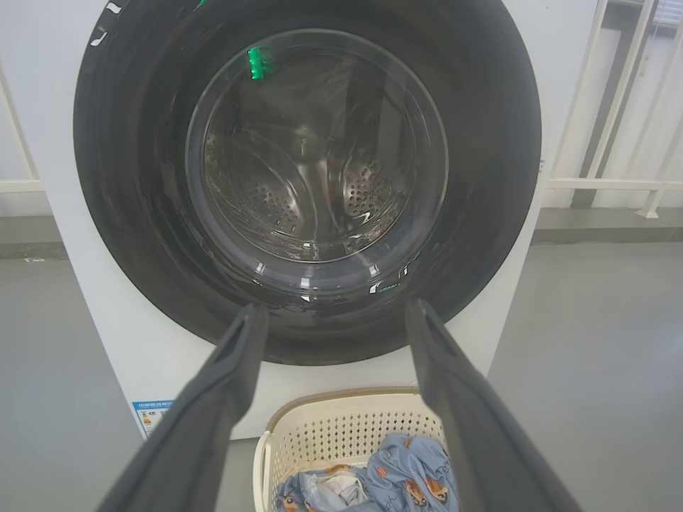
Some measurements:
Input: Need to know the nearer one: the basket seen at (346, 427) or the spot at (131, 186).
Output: The spot at (131, 186) is the nearer one.
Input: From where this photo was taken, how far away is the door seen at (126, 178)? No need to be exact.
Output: That's 0.34 m.
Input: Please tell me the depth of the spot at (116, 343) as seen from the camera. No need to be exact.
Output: Estimated at 0.45 m.
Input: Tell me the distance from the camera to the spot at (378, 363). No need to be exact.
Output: 0.54 m.
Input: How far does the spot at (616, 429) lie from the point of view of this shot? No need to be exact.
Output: Estimated at 0.63 m.
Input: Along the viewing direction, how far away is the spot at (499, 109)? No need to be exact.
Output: It's about 0.34 m away.
